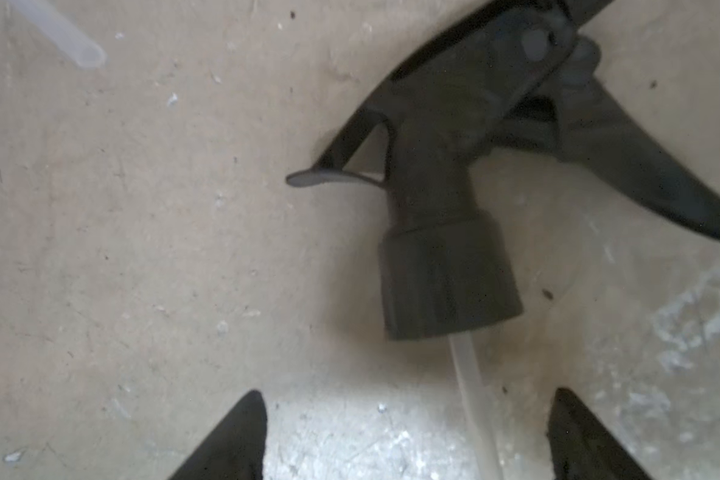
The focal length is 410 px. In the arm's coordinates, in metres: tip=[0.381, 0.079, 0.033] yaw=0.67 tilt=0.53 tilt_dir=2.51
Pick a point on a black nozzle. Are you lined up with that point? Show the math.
Black nozzle: at (436, 164)
Where the gripper would land: (418, 378)
Error right in the picture ~ 0.007 m
Error up in the picture ~ 0.053 m
Picture right, in the arm's axes = (cos(yaw), sin(yaw)) = (cos(0.67), sin(0.67)) = (0.784, 0.621)
Picture up, in the arm's axes = (-sin(yaw), cos(yaw)) = (-0.621, 0.784)
Move = error right * picture right + error up * picture up = 0.007 * (0.784, 0.621) + 0.053 * (-0.621, 0.784) = (-0.027, 0.046) m
Target = tip + move = (0.381, 0.079) + (-0.027, 0.046) = (0.354, 0.125) m
Length of the move = sqrt((-0.027)**2 + 0.046**2) = 0.053 m
Lined up (within 0.02 m)? 0.053 >= 0.02, so no
